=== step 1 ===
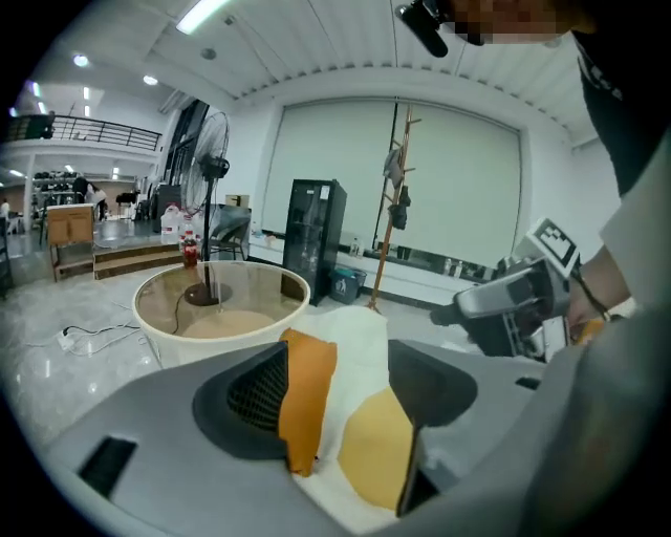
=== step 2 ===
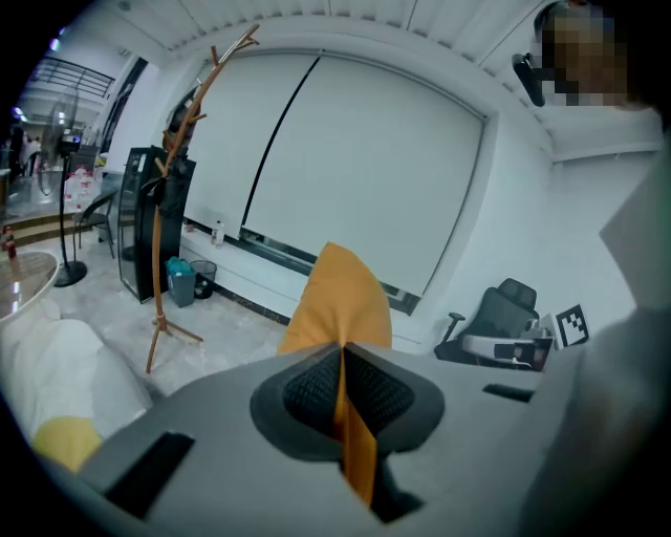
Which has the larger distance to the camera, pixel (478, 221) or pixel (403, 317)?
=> Pixel (403, 317).
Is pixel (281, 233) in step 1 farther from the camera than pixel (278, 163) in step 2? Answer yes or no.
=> Yes.
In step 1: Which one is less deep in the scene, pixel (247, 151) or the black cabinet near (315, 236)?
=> The black cabinet near (315, 236).
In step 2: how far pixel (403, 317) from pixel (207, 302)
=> 1.72 m.
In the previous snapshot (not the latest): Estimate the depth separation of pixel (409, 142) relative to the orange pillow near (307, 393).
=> 1.21 m.
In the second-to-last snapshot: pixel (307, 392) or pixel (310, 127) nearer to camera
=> Pixel (307, 392).
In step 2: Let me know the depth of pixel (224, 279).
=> 1.17 m.
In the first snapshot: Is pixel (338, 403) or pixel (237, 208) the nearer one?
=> Pixel (338, 403).
